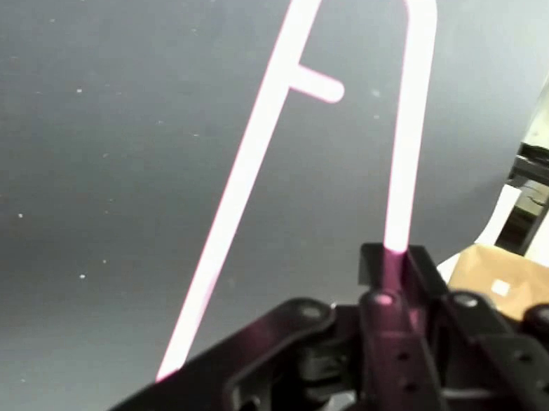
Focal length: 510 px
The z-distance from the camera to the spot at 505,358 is 94 mm.
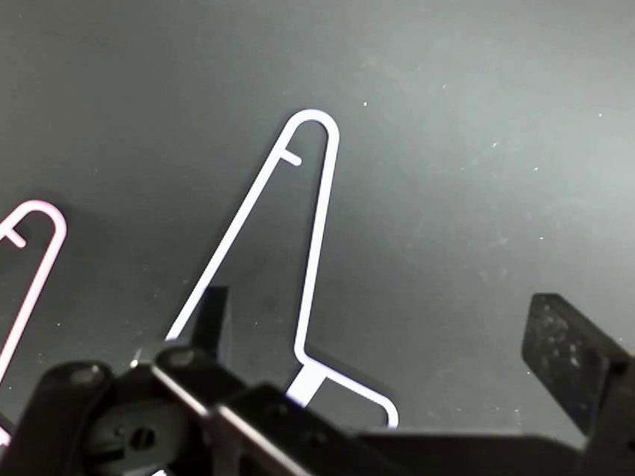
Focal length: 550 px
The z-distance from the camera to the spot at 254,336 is 428 mm.
